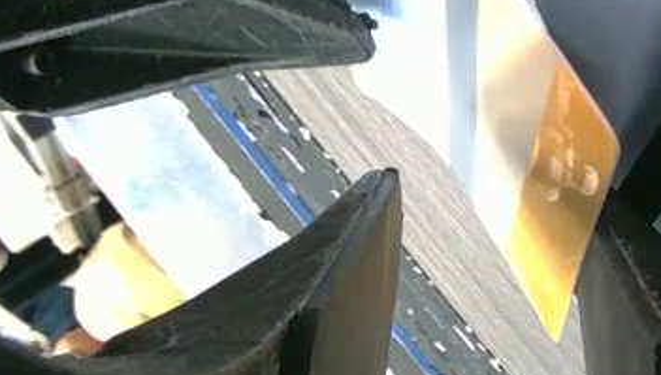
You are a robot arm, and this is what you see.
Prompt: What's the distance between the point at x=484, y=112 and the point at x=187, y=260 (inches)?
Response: About 21.3 inches.

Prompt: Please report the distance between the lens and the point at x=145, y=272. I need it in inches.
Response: Looks like 34.0 inches.

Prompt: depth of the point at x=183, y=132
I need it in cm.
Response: 41.3 centimeters or so.

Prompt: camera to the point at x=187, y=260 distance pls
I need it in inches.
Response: Approximately 26.2 inches.

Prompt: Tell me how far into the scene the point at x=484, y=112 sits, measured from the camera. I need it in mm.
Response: Close to 145 millimeters.

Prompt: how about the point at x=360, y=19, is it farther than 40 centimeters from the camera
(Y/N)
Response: N

